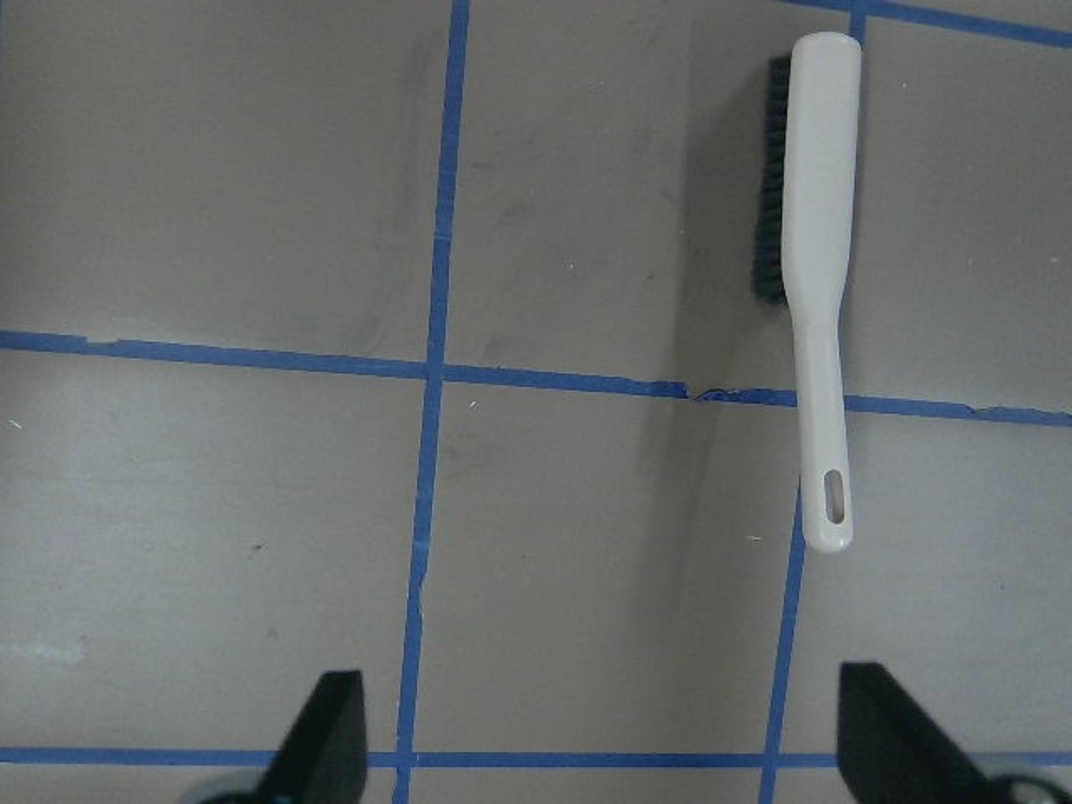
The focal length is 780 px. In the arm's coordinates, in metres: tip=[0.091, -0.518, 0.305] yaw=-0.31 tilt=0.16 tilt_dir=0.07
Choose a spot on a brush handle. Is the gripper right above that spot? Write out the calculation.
Brush handle: pixel (824, 74)
Spot straight below the gripper: (489, 480)
Gap right in the image ≈ 0.179 m
Gap up in the image ≈ 0.218 m
Image right, in the arm's axes = (cos(yaw), sin(yaw)) = (cos(-0.31), sin(-0.31)) = (0.952, -0.305)
Image up, in the arm's axes = (-sin(yaw), cos(yaw)) = (0.305, 0.952)
Move = gap right × image right + gap up × image up = 0.179 × (0.952, -0.305) + 0.218 × (0.305, 0.952) = (0.237, 0.153) m
New position = tip + move = (0.091, -0.518) + (0.237, 0.153) = (0.328, -0.365) m
Distance to move = √(0.237² + 0.153²) = 0.282 m
Lined up (within 0.02 m)? 0.282 ≥ 0.02, so no
